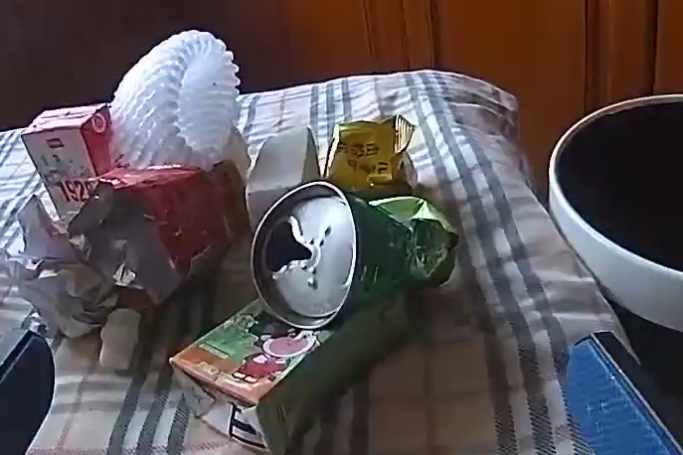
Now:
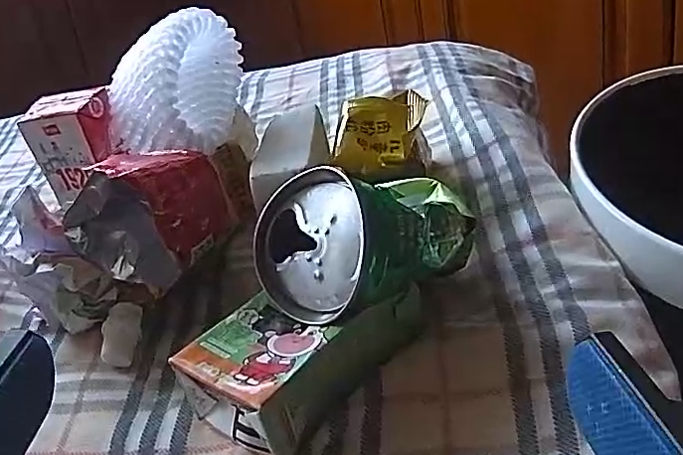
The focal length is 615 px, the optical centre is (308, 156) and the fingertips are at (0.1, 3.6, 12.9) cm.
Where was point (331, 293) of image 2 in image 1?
[324, 300]
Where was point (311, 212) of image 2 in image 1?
[307, 224]
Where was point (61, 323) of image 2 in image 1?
[60, 328]
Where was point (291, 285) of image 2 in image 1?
[286, 292]
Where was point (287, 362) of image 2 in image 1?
[283, 363]
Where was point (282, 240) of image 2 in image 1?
[278, 251]
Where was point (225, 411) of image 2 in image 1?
[222, 409]
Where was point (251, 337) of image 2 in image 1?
[247, 339]
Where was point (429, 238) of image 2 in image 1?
[416, 251]
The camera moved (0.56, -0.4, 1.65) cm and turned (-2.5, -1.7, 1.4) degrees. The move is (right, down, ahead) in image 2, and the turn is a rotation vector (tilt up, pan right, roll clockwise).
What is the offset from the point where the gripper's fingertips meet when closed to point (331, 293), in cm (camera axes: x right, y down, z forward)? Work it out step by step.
Match in image 1: (324, 300)
Lens distortion: too large to triangulate
Estimated depth: about 20.6 cm
Right of the camera = (x - centre x) * depth / focal length = (331 - 308) * 20.6 / 615 = 0.8 cm
Down from the camera = (y - centre y) * depth / focal length = (293 - 156) * 20.6 / 615 = 4.6 cm
Offset = (right, down, depth) - fingertips = (0.8, 4.6, 20.6) - (0.1, 3.6, 12.9) = (0.7, 1.0, 7.7) cm
Between the fingers? no
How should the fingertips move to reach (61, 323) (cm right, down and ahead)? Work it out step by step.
Match in image 1: (60, 328)
Lens distortion: significant, but it mostly cancels in the depth
With the camera's turn undone = (60, 328) rotated by (2.5, 1.7, -1.4) degrees = (87, 303)
Disparity in x = 87 - 61 = 26 px
Pixels from centre = 87 - 308 = -221 px
Depth = (focal length * move right - pixels from centre * move ahead) / disparity = (615 * 0.56 - (-221) * 1.65) / 26 = (344.4 - (-364.65)) / 26 = 709.05 / 26 = 27.3 cm
Right of the camera: about -12.0 cm
Down from the camera: about 8.1 cm
Offset = (right, down, depth) - fingertips = (-12.0, 8.1, 27.3) - (0.1, 3.6, 12.9) = (-12.1, 4.5, 14.4) cm
Between the fingers? no
